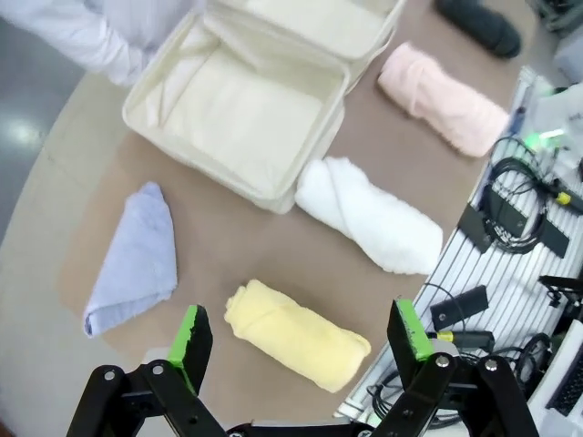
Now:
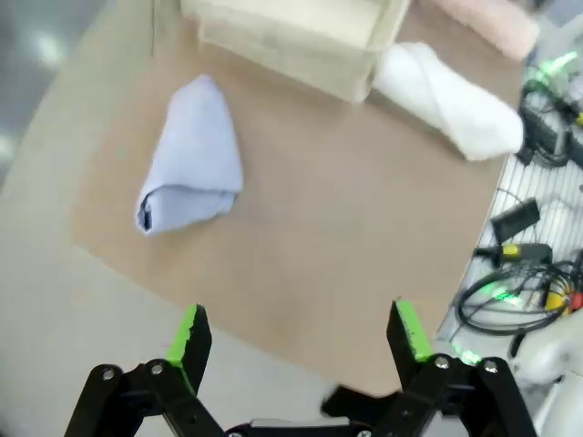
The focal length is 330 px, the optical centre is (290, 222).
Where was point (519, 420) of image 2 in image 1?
on the gripper
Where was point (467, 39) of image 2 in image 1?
[419, 135]
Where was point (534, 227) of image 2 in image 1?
[482, 314]
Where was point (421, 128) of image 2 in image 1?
[343, 238]
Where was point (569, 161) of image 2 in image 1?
[538, 246]
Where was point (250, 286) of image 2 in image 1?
hidden
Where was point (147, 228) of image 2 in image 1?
[90, 334]
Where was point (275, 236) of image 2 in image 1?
hidden
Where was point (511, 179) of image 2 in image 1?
[461, 267]
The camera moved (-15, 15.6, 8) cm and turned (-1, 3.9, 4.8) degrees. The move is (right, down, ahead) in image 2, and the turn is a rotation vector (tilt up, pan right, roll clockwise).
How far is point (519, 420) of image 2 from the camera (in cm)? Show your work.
Same point in image 1: it moves with the camera, so can't triangulate
Depth ≈ 6.4 cm
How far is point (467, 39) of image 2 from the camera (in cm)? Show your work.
Same point in image 1: (419, 135)
Lens distortion: too large to triangulate
Depth ≈ 48.7 cm
